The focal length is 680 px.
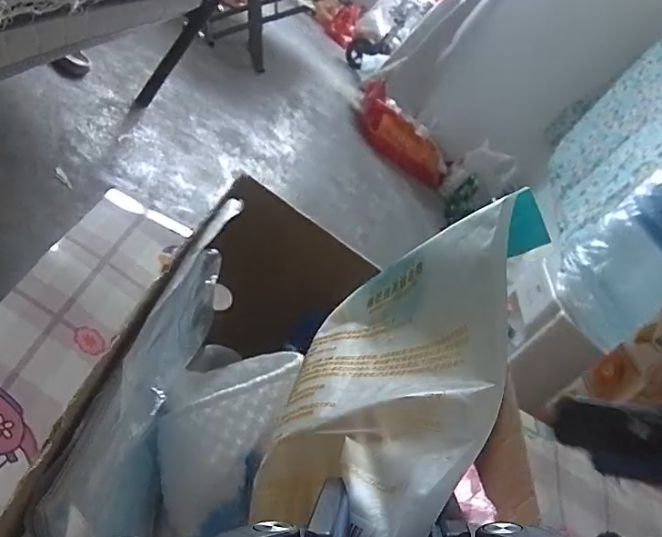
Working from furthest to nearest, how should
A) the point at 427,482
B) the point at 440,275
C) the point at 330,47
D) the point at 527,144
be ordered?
the point at 330,47 → the point at 527,144 → the point at 440,275 → the point at 427,482

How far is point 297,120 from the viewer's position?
7.125ft

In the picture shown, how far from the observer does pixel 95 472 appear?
8.46 inches

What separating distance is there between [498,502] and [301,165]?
5.404 feet

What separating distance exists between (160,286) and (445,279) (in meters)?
0.169

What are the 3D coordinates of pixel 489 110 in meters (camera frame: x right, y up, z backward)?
(0.619, 0.639, -2.623)

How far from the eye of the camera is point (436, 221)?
2.336 metres

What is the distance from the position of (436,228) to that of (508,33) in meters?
0.907

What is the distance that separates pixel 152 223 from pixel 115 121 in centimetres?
101.7

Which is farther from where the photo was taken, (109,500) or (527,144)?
(527,144)

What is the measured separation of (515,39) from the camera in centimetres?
252.7

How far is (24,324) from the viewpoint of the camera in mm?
348

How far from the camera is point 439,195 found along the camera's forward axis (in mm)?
2568

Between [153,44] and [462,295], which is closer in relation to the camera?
[462,295]

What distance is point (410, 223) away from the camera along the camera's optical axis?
215.8 cm

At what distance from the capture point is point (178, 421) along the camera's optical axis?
0.293 meters

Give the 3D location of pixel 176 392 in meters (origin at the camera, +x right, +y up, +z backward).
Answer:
(-0.073, -0.057, -0.311)
